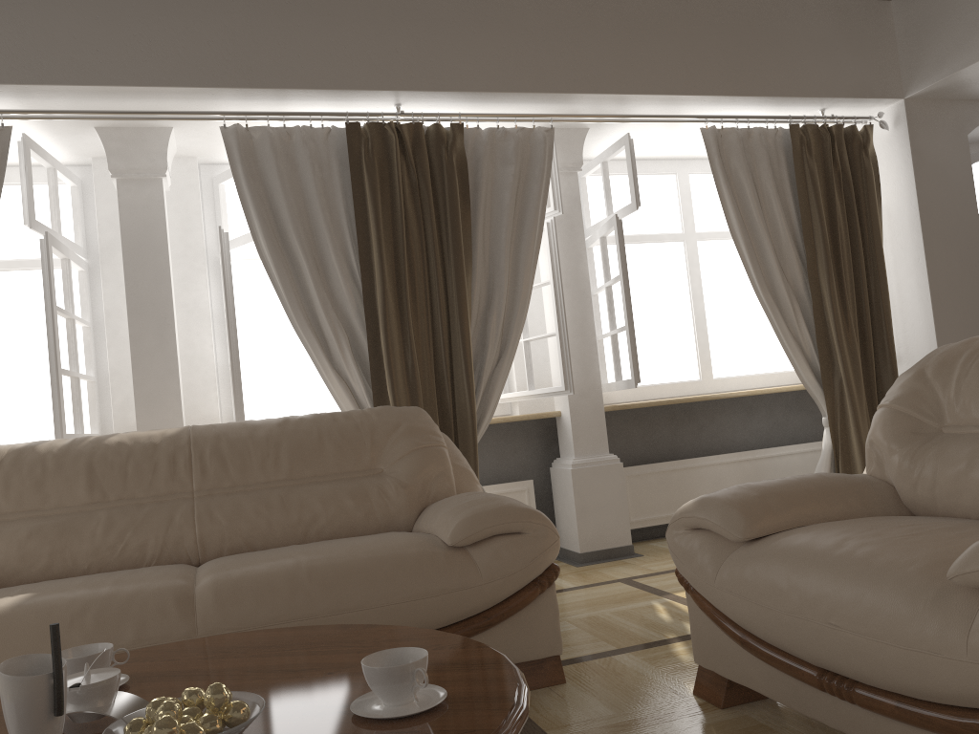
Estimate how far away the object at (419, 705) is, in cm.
131.3
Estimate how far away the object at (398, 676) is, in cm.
131.0
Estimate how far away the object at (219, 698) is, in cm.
126.3
